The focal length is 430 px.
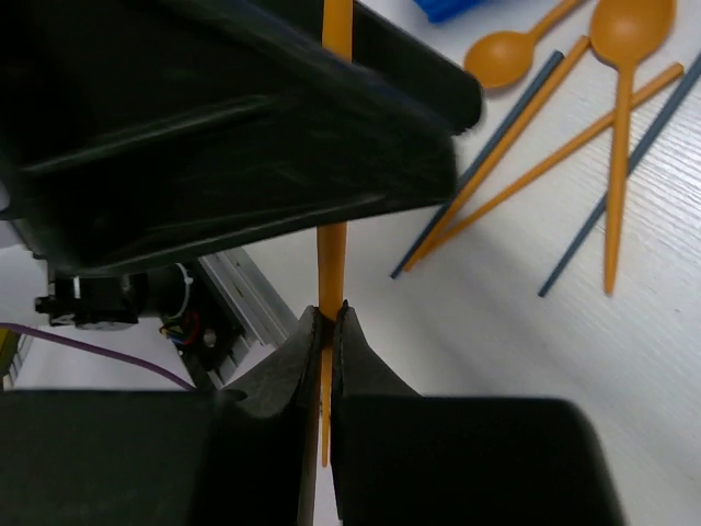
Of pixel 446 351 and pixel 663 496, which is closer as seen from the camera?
pixel 663 496

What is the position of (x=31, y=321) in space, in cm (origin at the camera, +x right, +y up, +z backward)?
(-27.1, -4.4, -36.0)

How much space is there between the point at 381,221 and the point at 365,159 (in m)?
0.26

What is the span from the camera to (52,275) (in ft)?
1.18

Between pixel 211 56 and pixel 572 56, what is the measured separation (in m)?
0.26

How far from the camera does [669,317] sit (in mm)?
231

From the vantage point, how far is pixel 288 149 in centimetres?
8.7

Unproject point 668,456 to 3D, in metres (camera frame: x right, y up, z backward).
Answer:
(0.171, -0.101, -0.229)

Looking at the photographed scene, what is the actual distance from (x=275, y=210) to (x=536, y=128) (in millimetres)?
243

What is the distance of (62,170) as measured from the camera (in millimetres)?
87

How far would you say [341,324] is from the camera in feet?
0.40

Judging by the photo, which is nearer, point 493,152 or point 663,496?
point 663,496

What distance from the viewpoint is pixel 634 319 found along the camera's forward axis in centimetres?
24.1

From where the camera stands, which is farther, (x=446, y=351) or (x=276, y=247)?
(x=276, y=247)

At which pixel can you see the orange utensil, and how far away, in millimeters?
(332, 251), 117 millimeters

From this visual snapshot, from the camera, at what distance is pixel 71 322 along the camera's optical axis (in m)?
0.38

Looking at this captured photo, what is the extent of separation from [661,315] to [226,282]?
383 millimetres

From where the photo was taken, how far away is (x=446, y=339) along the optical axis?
0.31m
